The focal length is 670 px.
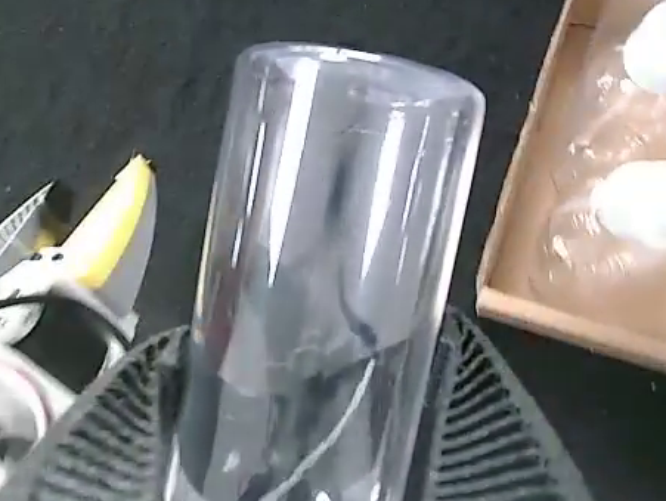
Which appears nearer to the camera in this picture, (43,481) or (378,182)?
(43,481)

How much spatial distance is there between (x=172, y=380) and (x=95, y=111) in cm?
27.7

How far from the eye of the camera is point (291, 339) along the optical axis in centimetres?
12.9

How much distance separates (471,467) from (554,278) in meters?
0.199

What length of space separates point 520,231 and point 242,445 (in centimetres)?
20.3

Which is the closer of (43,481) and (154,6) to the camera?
(43,481)

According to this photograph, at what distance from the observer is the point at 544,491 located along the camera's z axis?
4.16 inches

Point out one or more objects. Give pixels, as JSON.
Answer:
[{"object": "clear plastic bottle", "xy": [331, 194]}]

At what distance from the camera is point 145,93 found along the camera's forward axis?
366 millimetres

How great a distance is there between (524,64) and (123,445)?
270 mm

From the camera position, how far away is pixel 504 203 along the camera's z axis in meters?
0.262

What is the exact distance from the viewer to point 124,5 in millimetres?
380

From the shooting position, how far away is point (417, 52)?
0.334 metres

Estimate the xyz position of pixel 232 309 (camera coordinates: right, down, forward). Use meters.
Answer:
(-0.020, 0.012, 0.132)

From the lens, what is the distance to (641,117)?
0.301 metres

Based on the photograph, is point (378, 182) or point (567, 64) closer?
point (378, 182)

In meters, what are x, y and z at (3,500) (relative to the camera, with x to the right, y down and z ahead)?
(-0.050, 0.038, 0.101)

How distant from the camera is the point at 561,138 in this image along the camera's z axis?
0.307 m
